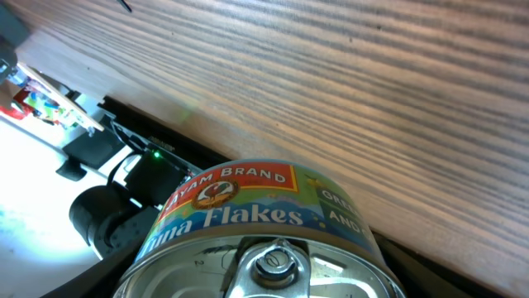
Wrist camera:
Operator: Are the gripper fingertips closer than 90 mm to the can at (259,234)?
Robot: yes
